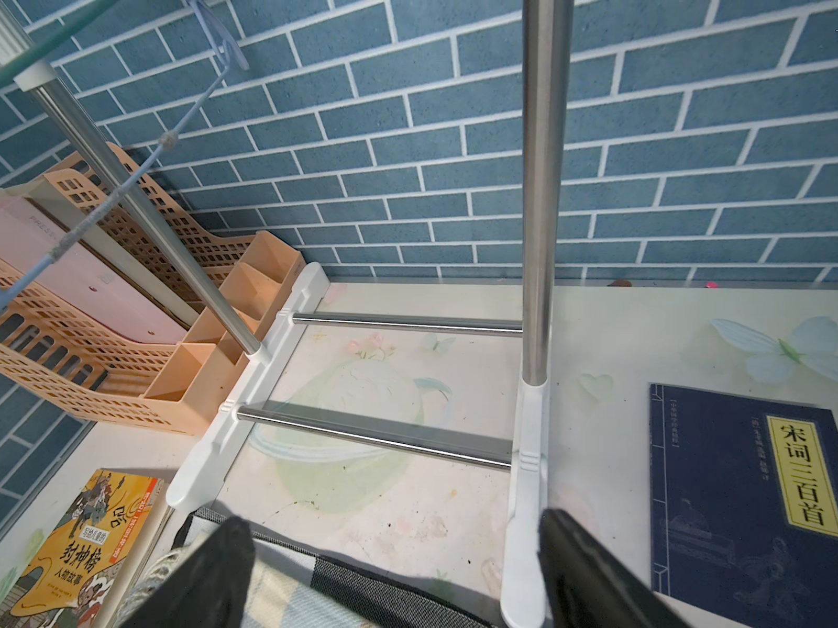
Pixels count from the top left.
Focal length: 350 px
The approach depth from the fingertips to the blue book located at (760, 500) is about 0.142 m.
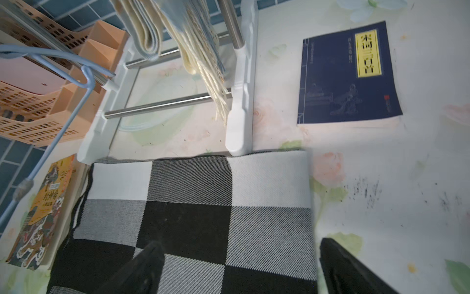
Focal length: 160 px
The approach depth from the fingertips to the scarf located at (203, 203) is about 0.149 m.
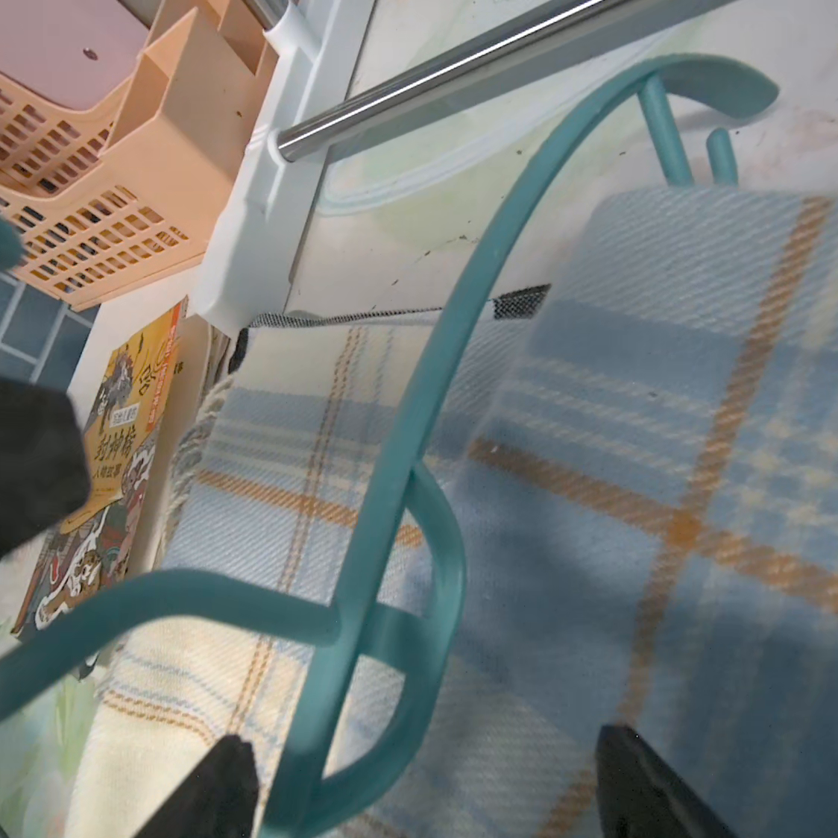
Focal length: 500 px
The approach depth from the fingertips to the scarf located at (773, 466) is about 0.036 m.
